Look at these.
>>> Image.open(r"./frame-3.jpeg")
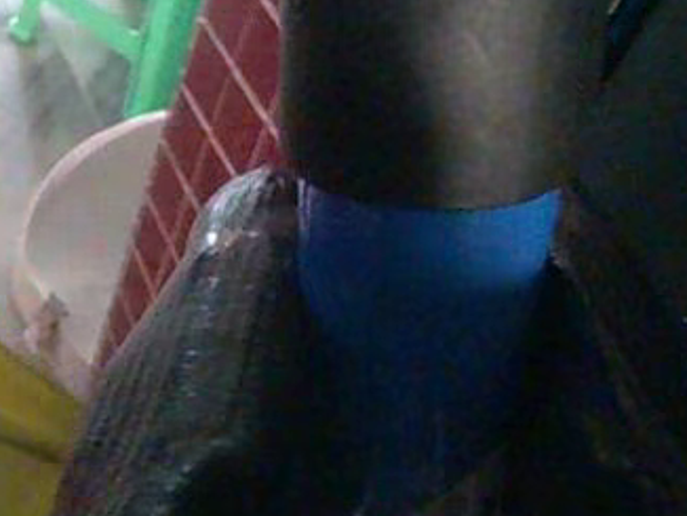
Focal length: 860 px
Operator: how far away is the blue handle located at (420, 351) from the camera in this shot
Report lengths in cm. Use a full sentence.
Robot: The blue handle located at (420, 351) lies at roughly 6.9 centimetres from the camera.
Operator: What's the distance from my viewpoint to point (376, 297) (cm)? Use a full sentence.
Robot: Along the camera's viewing axis, point (376, 297) is 6.6 centimetres out.
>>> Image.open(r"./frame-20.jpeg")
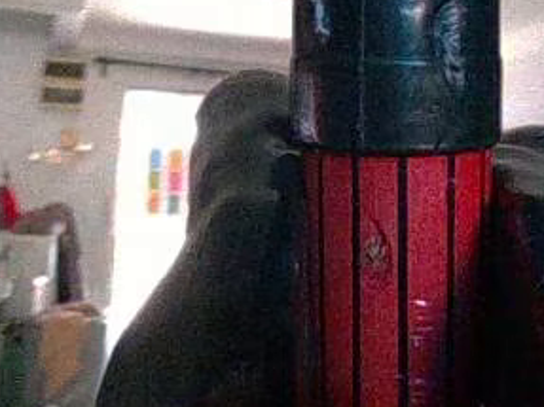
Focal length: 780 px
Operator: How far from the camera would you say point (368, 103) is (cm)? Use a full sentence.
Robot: Point (368, 103) is at a depth of 7.5 centimetres.
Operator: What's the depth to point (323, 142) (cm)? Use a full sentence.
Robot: The z-distance from the camera to point (323, 142) is 7.9 centimetres.
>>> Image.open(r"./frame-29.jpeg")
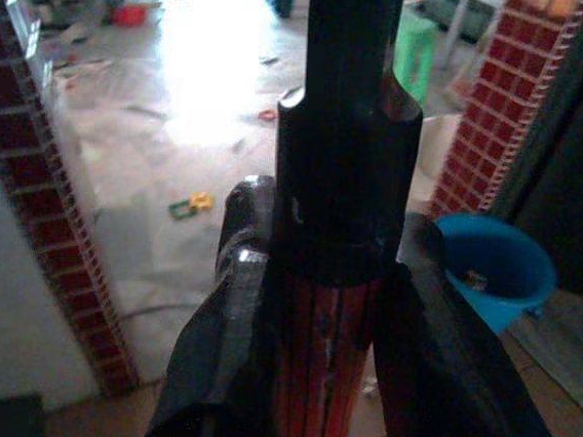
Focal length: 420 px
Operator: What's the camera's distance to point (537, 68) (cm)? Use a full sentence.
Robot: Point (537, 68) lies at roughly 85.8 centimetres from the camera.
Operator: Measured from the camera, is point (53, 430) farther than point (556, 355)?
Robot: No
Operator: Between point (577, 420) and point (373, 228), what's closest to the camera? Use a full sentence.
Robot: In the comparison between point (577, 420) and point (373, 228), the closer to the camera is point (373, 228).
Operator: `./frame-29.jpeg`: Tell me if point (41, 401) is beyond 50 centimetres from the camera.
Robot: Yes
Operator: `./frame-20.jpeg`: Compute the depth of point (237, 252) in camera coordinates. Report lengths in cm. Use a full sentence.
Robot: Looking through the camera, point (237, 252) is about 7.0 centimetres away.
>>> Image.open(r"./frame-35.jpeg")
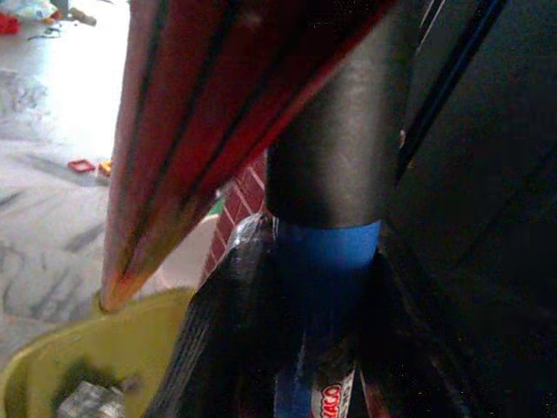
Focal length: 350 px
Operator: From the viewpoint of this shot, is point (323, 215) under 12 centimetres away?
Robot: Yes
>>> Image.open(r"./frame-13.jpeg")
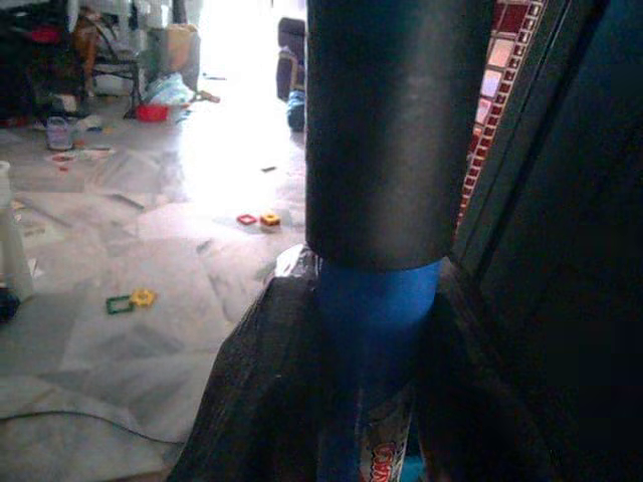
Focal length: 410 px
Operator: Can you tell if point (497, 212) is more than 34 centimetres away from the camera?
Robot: Yes
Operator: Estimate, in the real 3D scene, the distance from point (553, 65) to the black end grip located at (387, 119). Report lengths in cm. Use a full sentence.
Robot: The segment joining point (553, 65) and the black end grip located at (387, 119) has a length of 77.2 centimetres.
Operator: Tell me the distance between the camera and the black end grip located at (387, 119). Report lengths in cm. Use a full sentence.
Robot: Seen from the camera, the black end grip located at (387, 119) lies at a depth of 5.7 centimetres.
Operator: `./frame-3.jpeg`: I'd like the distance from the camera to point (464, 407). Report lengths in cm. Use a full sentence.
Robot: The distance between the lens and point (464, 407) is 7.4 centimetres.
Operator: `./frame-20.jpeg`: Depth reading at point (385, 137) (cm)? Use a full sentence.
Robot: The z-distance from the camera to point (385, 137) is 7.5 centimetres.
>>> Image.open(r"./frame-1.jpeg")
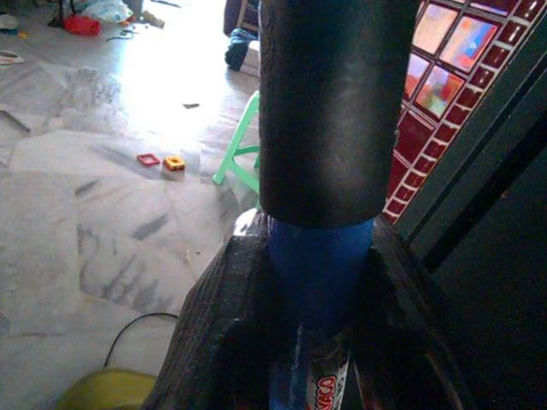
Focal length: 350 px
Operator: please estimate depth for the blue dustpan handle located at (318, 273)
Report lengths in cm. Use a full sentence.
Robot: In this image, the depth of the blue dustpan handle located at (318, 273) is roughly 6.6 centimetres.
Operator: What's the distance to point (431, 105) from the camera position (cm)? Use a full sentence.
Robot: The estimated depth of point (431, 105) from the camera is 38.0 centimetres.
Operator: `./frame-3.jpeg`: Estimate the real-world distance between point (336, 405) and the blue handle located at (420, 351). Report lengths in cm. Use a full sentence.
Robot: The straight-line distance between point (336, 405) and the blue handle located at (420, 351) is 1.0 centimetres.
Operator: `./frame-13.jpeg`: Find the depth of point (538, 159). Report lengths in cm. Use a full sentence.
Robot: The depth of point (538, 159) is 77.0 centimetres.
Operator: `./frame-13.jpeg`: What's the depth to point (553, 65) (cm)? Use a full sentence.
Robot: Point (553, 65) is at a depth of 68.0 centimetres.
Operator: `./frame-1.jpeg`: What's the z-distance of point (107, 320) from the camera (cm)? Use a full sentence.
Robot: The camera depth at point (107, 320) is 87.8 centimetres.
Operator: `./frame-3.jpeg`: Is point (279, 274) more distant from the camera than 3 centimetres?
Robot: Yes
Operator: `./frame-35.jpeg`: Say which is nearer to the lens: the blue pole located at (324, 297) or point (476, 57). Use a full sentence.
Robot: Weighing the blue pole located at (324, 297) against point (476, 57) for camera distance, the nearer is the blue pole located at (324, 297).
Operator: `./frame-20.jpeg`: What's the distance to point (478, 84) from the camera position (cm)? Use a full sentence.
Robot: The distance from the camera to point (478, 84) is 7.6 centimetres.
